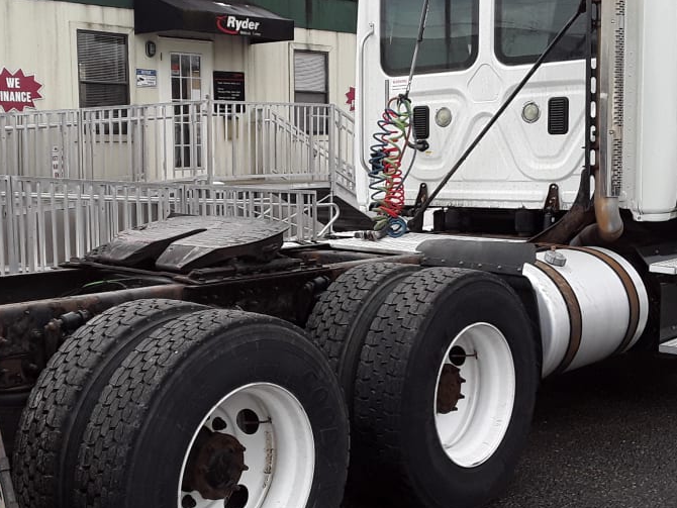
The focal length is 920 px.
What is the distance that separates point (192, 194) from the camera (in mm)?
9841

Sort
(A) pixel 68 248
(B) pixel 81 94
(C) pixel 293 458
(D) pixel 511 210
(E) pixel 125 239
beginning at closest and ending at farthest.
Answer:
(C) pixel 293 458, (E) pixel 125 239, (D) pixel 511 210, (A) pixel 68 248, (B) pixel 81 94

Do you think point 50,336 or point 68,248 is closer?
point 50,336

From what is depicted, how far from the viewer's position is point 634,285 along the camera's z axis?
17.3ft

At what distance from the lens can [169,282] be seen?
379cm

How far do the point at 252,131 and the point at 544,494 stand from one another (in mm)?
9809

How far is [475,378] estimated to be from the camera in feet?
13.7

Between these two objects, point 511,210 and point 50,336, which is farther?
point 511,210

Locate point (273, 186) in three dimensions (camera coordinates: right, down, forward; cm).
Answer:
(-92, -96, 1287)

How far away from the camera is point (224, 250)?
12.5 ft

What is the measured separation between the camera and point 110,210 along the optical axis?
907cm

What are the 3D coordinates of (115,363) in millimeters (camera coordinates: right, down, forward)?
(-677, 331, 2764)

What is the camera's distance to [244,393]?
9.93 ft

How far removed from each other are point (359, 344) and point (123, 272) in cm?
108

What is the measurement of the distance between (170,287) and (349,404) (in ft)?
2.78

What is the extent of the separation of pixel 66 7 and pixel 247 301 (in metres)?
10.3

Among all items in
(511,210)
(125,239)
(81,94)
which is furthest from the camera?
(81,94)

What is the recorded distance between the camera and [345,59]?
17.5 m

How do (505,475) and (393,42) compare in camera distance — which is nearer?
(505,475)

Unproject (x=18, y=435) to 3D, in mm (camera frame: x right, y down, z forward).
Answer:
(-970, 551, 2751)

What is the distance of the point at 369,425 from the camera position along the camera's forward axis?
3.60 m

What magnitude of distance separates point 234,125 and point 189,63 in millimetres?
2816

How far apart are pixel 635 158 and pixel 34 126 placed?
8592 mm
